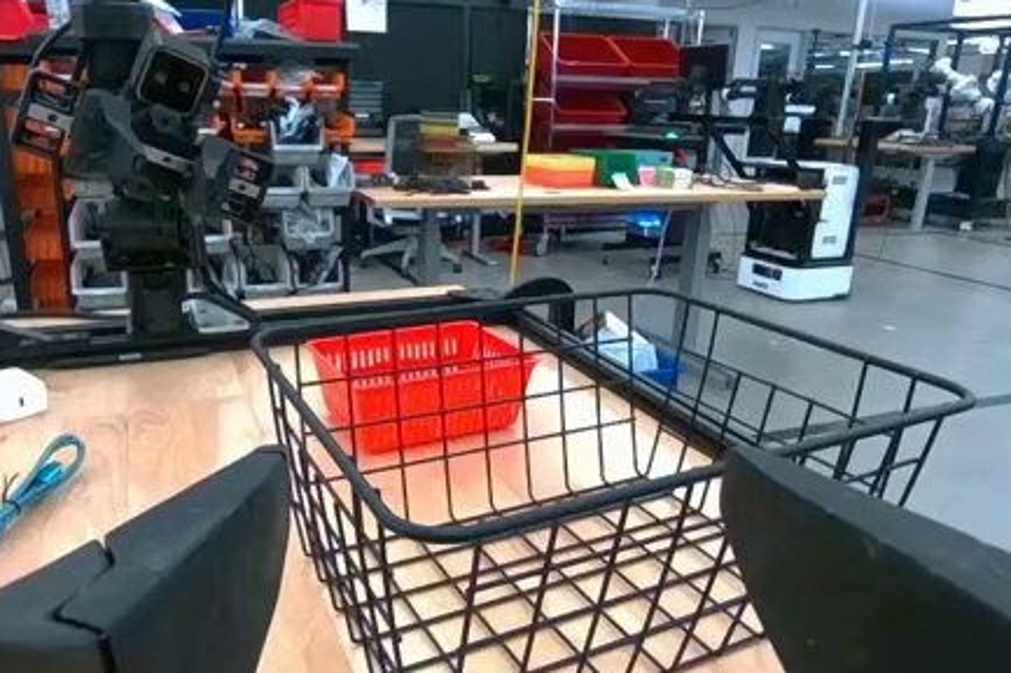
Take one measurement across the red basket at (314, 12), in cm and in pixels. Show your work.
Real size: about 18.5 cm
Opposite edges: (281, 19), (342, 19)
Apparent size = 342 - 281 = 61 px
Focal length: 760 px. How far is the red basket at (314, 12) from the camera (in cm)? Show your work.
Depth = focal length * real size / apparent size = 760 * 18.5 / 61 = 230.5 cm
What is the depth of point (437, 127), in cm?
284.0
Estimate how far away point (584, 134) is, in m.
4.120
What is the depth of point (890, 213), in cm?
556.5
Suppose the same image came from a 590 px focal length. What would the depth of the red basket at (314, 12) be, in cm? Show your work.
Depth = focal length * real size / apparent size = 590 * 18.5 / 61 = 178.9 cm
